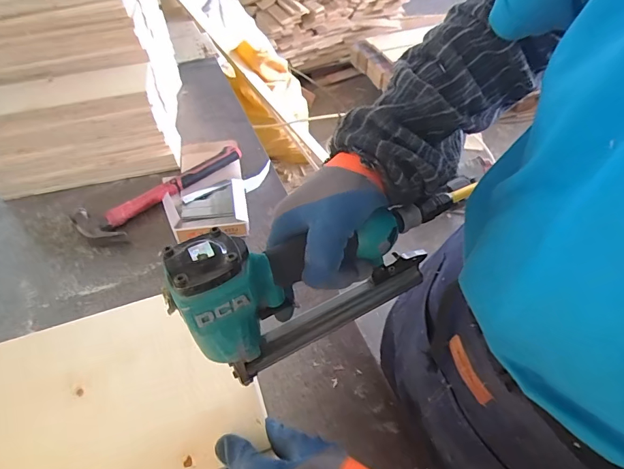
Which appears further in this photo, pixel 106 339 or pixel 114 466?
pixel 106 339

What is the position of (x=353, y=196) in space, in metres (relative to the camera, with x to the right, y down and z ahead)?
(0.033, -0.029, 0.309)

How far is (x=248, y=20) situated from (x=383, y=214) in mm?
1916

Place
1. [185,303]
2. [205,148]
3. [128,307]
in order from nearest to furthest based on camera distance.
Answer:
[185,303] → [128,307] → [205,148]

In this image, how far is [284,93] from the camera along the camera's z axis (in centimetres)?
173.6

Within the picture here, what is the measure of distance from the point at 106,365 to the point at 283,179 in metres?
1.593

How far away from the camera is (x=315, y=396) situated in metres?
0.512

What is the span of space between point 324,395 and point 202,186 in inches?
18.44

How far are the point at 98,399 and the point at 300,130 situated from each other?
159.3cm

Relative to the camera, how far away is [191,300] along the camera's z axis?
27.1cm

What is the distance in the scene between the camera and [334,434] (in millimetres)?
483

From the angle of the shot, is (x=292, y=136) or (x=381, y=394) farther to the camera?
(x=292, y=136)

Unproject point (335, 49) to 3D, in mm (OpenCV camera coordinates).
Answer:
(148, -1164, 2504)

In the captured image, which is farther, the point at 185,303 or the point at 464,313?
the point at 464,313

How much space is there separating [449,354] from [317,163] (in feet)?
5.536

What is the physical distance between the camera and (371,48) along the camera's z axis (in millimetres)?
2352

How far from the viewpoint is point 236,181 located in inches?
29.43

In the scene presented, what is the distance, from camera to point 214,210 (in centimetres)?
70.9

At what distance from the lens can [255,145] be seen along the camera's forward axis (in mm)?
865

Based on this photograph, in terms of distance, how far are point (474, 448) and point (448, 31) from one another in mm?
401

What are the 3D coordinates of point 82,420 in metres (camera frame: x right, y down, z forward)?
(-0.218, 0.176, 0.378)

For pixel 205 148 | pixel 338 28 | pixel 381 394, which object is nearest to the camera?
pixel 381 394

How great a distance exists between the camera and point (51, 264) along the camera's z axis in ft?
2.175
